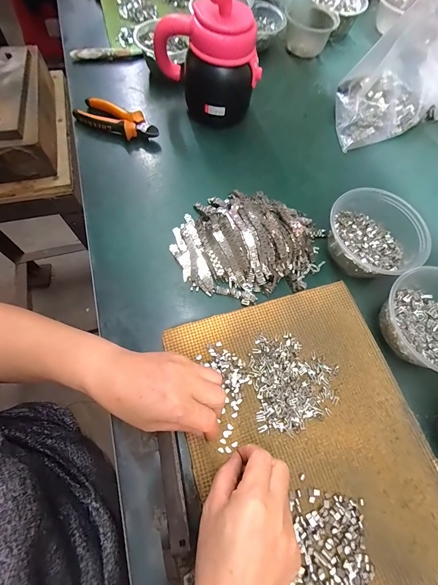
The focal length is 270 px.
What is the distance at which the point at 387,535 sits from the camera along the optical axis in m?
0.278

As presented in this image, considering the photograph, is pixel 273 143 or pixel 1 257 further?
pixel 1 257

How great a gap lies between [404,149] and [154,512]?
0.717 m

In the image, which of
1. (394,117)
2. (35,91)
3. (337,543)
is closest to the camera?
(337,543)

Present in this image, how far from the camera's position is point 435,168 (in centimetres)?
54.7

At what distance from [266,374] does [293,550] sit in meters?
0.153

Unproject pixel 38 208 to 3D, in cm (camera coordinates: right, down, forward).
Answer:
(-29.7, -13.8, 44.3)

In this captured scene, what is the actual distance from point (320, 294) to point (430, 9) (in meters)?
0.430

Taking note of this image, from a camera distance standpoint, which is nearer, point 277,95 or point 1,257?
point 277,95

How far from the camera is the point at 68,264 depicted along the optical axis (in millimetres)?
1134

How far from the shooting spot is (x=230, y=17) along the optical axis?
382mm

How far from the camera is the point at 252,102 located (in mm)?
519

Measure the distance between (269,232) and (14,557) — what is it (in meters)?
0.379

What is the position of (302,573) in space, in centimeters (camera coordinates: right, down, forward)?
(8.0, 26.7, 25.7)

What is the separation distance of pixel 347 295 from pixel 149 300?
0.904ft

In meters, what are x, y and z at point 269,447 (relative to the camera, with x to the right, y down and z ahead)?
(0.056, 0.171, 0.299)

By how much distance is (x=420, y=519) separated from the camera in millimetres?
288

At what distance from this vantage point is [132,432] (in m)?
0.297

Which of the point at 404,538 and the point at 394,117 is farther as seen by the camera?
the point at 394,117

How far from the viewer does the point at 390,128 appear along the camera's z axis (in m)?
0.510

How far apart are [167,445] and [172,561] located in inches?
3.63

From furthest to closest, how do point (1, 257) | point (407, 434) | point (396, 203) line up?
point (1, 257), point (396, 203), point (407, 434)

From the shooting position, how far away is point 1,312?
0.966ft
